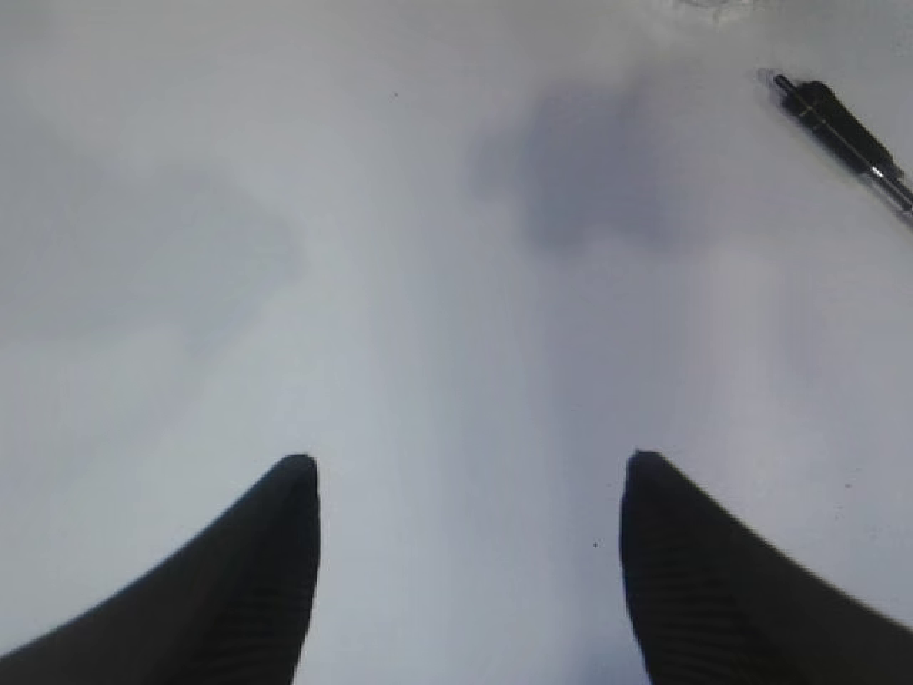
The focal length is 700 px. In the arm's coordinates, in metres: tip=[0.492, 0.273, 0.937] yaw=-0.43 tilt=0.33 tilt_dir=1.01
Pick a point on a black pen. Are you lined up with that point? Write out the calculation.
Black pen: at (813, 103)
Spot straight below the gripper: (446, 382)
Gap right in the image: about 0.144 m
Gap up in the image: about 0.111 m
Image right, in the arm's axes = (cos(yaw), sin(yaw)) = (cos(-0.43), sin(-0.43)) = (0.909, -0.417)
Image up, in the arm's axes = (-sin(yaw), cos(yaw)) = (0.417, 0.909)
Move = gap right * image right + gap up * image up = 0.144 * (0.909, -0.417) + 0.111 * (0.417, 0.909) = (0.177, 0.041) m
New position = tip + move = (0.492, 0.273) + (0.177, 0.041) = (0.669, 0.314) m
Length of the move = sqrt(0.177^2 + 0.041^2) = 0.182 m
Lined up (within 0.02 m)? 0.182 >= 0.02, so no
